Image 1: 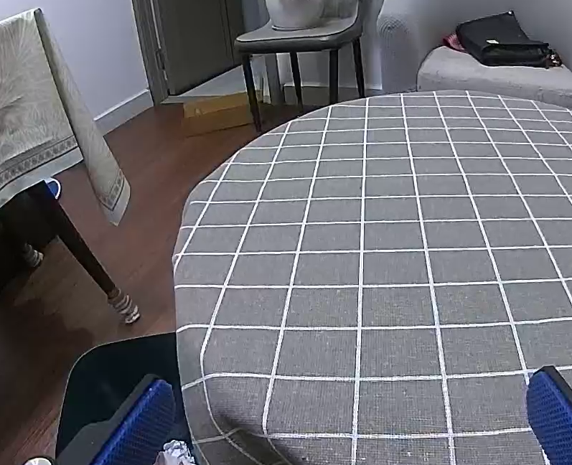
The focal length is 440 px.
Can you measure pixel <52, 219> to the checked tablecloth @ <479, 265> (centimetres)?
approx. 83.3 centimeters

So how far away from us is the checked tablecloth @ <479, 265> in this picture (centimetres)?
approx. 24.8 centimeters

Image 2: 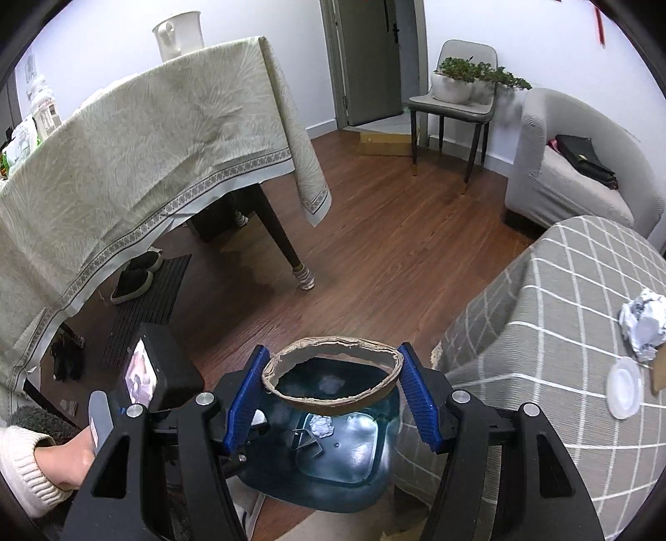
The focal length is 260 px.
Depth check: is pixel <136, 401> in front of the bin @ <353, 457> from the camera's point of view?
yes

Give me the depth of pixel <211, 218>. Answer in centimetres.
approx. 104.9 centimeters

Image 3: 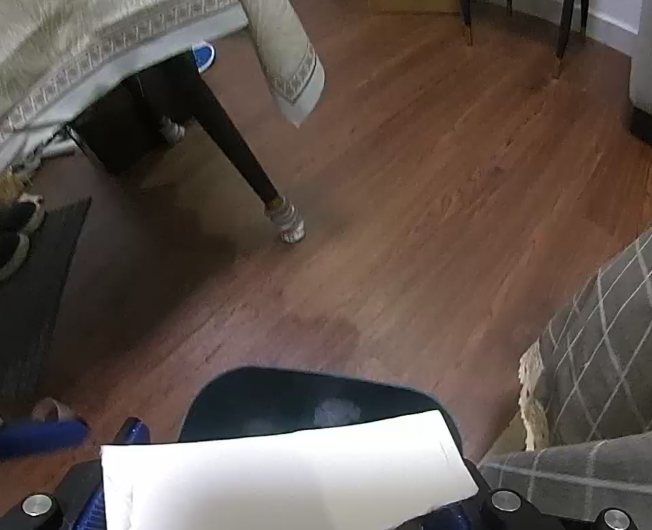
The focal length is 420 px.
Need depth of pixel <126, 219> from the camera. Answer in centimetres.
approx. 91.2 centimeters

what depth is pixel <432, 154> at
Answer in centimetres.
approx. 85.4 centimeters

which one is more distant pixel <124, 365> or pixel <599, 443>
pixel <124, 365>

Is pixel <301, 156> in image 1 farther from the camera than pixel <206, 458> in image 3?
yes

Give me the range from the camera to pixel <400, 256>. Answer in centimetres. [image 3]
approx. 71.8 centimeters

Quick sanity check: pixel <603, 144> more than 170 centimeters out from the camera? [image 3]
no

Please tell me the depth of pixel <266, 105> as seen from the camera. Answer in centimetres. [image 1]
approx. 208.6 centimeters

